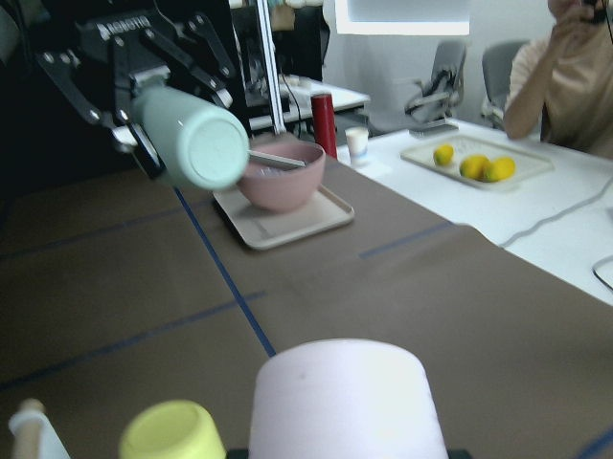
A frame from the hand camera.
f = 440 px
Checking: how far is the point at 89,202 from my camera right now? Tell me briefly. From the lens, the point at 89,202 is about 1.098m away.
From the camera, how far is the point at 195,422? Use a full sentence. The range from the camera to the point at 195,422 is 0.283m.
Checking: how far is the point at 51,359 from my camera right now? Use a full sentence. As far as I can tell, the point at 51,359 is 0.588m from the camera.
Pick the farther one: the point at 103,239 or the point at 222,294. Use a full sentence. Checking the point at 103,239 against the point at 222,294, the farther from the camera turns out to be the point at 103,239.
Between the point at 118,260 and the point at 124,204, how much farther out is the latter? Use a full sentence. How much farther the point at 124,204 is than the point at 118,260 from the camera: 0.244m.
